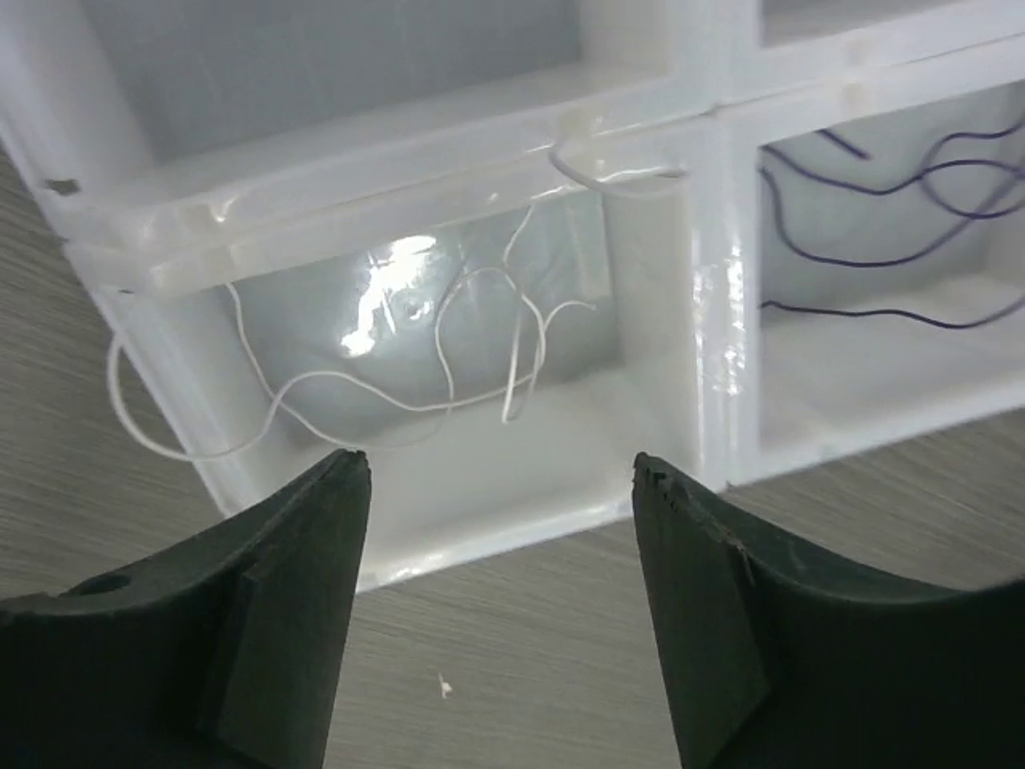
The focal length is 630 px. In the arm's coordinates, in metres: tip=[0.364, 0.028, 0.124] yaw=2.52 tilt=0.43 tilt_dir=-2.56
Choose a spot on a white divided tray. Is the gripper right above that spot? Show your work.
White divided tray: at (835, 385)
Going straight down, the gripper lands at: (455, 307)
Error right in the image ≈ 0.134 m
Error up in the image ≈ -0.019 m
Image right, in the arm's axes = (cos(yaw), sin(yaw)) = (cos(2.52), sin(2.52)) = (-0.813, 0.582)
Image up, in the arm's axes = (-sin(yaw), cos(yaw)) = (-0.582, -0.813)
Move = error right × image right + error up × image up = 0.134 × (-0.813, 0.582) + (-0.019) × (-0.582, -0.813) = (-0.098, 0.093) m
Target = tip + move = (0.364, 0.028) + (-0.098, 0.093) = (0.266, 0.121) m
Length of the move = √((-0.098)² + 0.093²) = 0.135 m
Lined up (within 0.02 m)? 0.135 ≥ 0.02, so no
